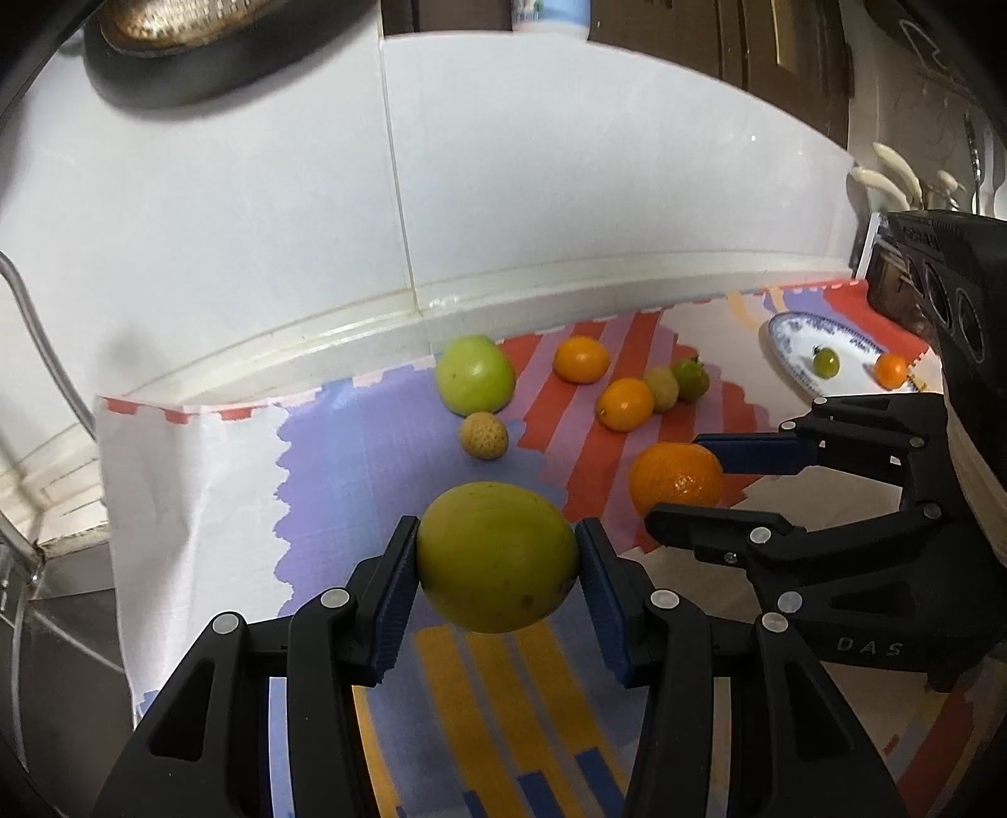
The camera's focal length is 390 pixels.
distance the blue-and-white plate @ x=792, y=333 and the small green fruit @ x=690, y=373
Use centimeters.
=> 18.9
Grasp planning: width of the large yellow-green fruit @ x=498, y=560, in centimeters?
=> 4.6
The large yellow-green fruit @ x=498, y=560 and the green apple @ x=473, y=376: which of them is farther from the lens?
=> green apple
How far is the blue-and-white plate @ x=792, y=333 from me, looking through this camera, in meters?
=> 0.297
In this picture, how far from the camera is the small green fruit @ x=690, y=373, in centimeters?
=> 23.0
